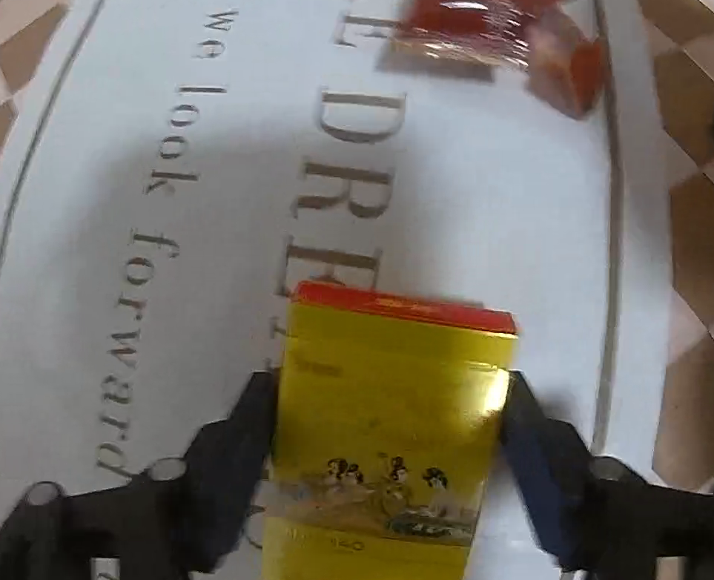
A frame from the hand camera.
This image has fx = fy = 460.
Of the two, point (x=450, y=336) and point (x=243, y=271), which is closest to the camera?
point (x=450, y=336)
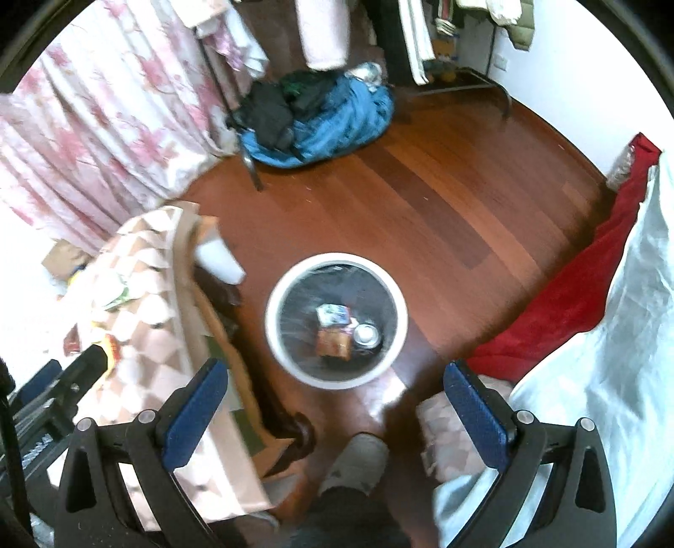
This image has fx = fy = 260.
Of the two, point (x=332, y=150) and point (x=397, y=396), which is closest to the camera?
point (x=397, y=396)
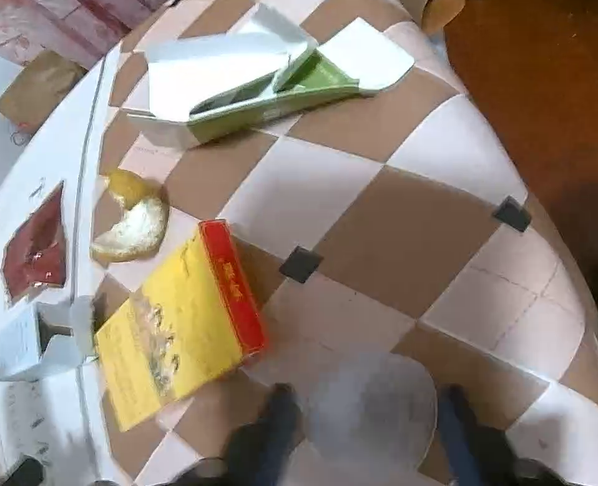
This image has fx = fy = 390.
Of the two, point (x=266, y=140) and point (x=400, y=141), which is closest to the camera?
point (x=400, y=141)
